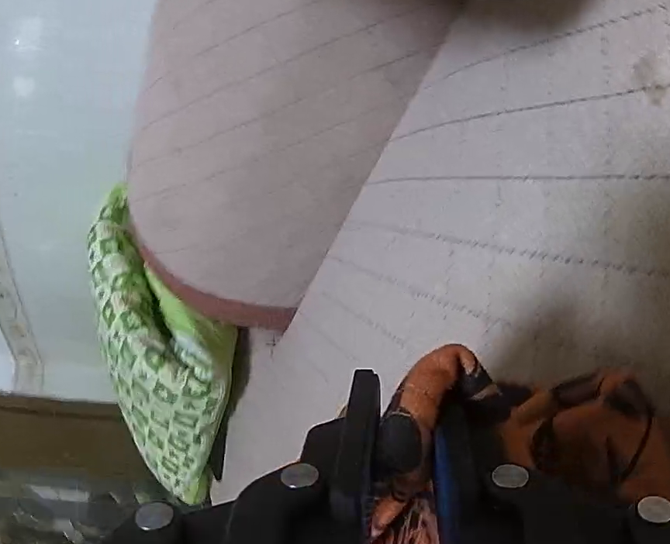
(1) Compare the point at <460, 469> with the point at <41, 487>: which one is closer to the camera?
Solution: The point at <460, 469> is closer.
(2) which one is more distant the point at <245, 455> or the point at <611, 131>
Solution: The point at <245, 455> is the farther one.
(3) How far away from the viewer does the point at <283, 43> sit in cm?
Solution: Depth: 31.3 cm.
